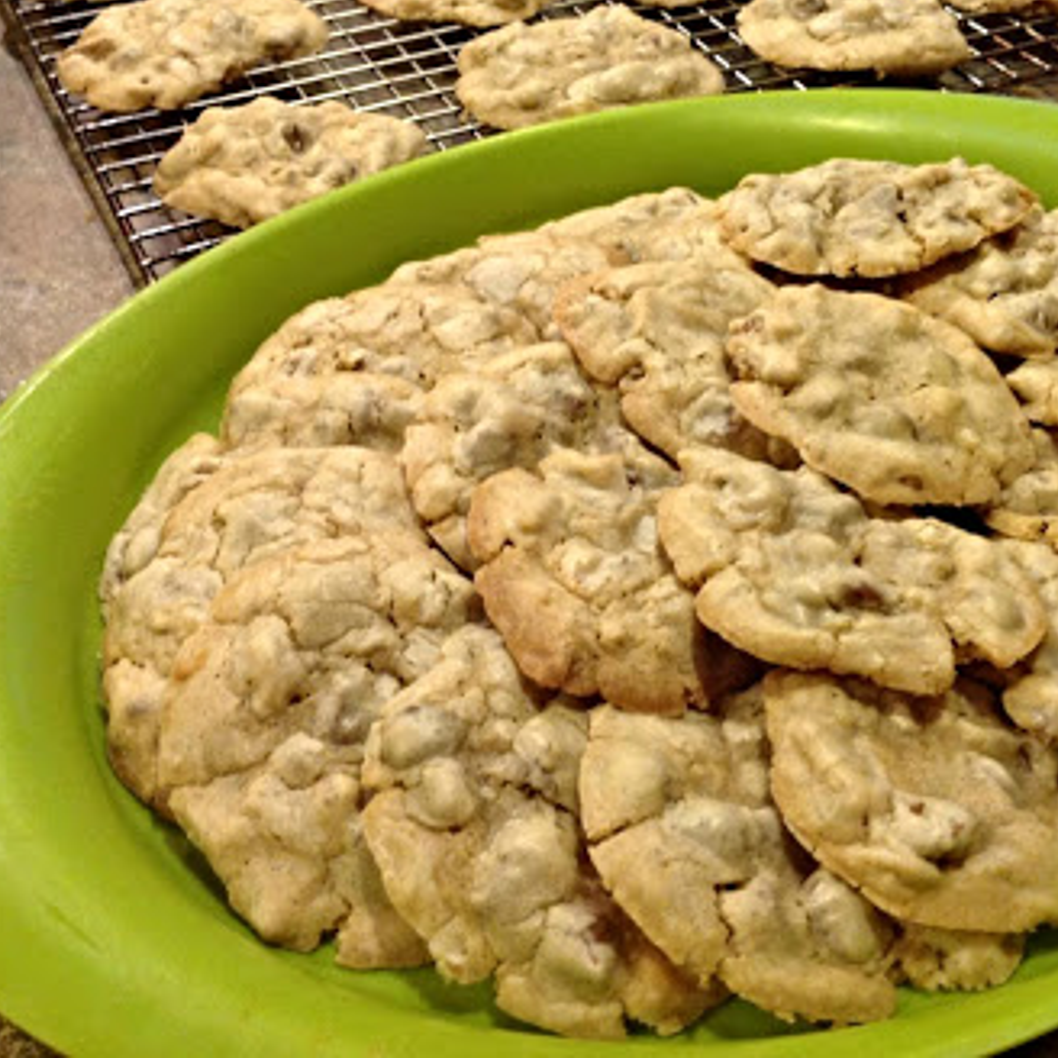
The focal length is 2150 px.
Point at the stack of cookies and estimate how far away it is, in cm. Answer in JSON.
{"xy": [730, 604], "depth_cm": 41.8}
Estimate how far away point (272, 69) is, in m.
0.688
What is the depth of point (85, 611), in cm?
47.4
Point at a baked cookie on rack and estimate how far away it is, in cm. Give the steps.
Pixel: (279, 156)
Opposite edges: (156, 179), (424, 133)
Size in pixels = √((424 − 156)² + (179 − 133)²) = 272 px
True size ≈ 7.9 cm
Distance = focal length × true size ÷ size in pixels = 2150 × 7.9 ÷ 272 = 62.4 cm
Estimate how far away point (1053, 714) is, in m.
0.422
